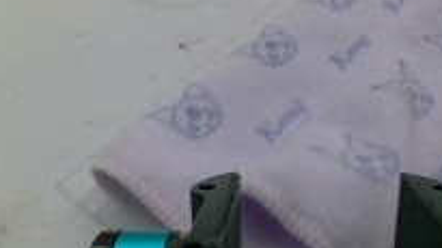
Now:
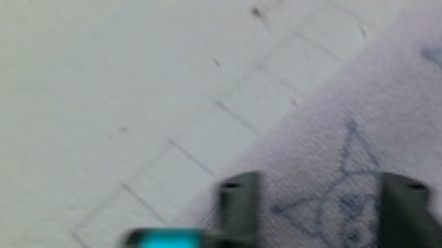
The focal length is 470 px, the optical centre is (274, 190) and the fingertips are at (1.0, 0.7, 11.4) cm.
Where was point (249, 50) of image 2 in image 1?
[176, 70]
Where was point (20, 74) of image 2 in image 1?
[10, 88]
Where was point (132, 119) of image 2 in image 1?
[95, 116]
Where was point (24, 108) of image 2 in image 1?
[15, 111]
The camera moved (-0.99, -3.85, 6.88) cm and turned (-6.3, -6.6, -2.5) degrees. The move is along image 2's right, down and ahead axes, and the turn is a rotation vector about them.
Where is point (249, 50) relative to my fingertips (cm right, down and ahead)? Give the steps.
Same point in image 1: (176, 70)
Lens distortion: small
Without the rotation = (176, 70) rotated by (6.3, 6.6, 2.5) degrees = (236, 13)
Disparity in y = 13 - 50 = -37 px
Pixels from centre = 13 - 190 = -177 px
Depth = (focal length · move down - pixels from centre · move ahead) / disparity = (470 · (-3.85) - (-177) · 6.88) / (-37) = (-1809.5 - (-1217.76)) / (-37) = -591.74 / (-37) = 16.0 cm
Right of the camera = (x - centre x) · depth / focal length = (249 - 274) · 16.0 / 470 = -0.9 cm
Down from the camera = (y - centre y) · depth / focal length = (50 - 190) · 16.0 / 470 = -4.8 cm
From the fingertips = (right, down, depth) - fingertips = (-0.9, -4.8, 16.0) - (1.0, 0.7, 11.4) = (-1.9, -5.5, 4.6) cm
If I closed now, would that point be between the fingertips? no
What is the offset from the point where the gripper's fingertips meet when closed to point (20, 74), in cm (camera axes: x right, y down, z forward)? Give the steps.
Same point in image 1: (10, 88)
Lens distortion: small
Without the rotation = (10, 88) rotated by (6.3, 6.6, 2.5) degrees = (76, 30)
Disparity in x = 76 - 20 = 56 px
Pixels from centre = 76 - 274 = -198 px
Depth = (focal length · move right - pixels from centre · move ahead) / disparity = (470 · (-0.99) - (-198) · 6.88) / 56 = (-465.3 - (-1362.24)) / 56 = 896.94 / 56 = 16.0 cm
Right of the camera = (x - centre x) · depth / focal length = (20 - 274) · 16.0 / 470 = -8.6 cm
Down from the camera = (y - centre y) · depth / focal length = (74 - 190) · 16.0 / 470 = -3.9 cm
From the fingertips = (right, down, depth) - fingertips = (-8.6, -3.9, 16.0) - (1.0, 0.7, 11.4) = (-9.6, -4.6, 4.6) cm
If I closed now, would that point be between the fingertips? no
